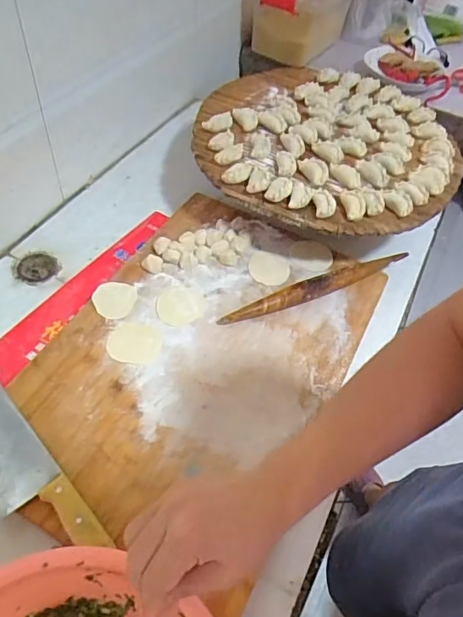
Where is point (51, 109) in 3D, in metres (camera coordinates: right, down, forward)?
(-0.440, -0.488, 1.155)

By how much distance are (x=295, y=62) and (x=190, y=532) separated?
4.133 ft

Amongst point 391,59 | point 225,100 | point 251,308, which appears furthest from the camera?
point 391,59

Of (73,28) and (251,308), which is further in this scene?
(73,28)

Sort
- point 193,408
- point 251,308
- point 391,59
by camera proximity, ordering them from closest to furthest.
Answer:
point 193,408 < point 251,308 < point 391,59

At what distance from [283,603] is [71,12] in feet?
3.479

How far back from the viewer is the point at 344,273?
0.735 m

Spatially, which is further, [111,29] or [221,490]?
[111,29]

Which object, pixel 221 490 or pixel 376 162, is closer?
pixel 221 490

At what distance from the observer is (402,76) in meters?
1.101

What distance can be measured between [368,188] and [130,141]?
865 millimetres

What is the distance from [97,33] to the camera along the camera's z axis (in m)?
0.963

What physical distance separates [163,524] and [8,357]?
436 mm

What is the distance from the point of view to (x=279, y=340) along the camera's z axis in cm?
67.7

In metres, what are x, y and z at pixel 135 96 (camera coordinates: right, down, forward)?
(-0.244, -0.539, 1.198)

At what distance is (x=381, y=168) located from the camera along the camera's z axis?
74.6cm

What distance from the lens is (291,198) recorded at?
0.697 meters

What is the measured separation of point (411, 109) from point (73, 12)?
2.250 feet

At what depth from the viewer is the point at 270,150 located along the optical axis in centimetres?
79.3

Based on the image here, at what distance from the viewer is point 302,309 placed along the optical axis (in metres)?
0.711

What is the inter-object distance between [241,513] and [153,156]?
82.5 cm

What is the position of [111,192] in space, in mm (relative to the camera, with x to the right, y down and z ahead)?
(-224, -218, 884)

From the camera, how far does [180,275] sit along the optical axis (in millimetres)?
739
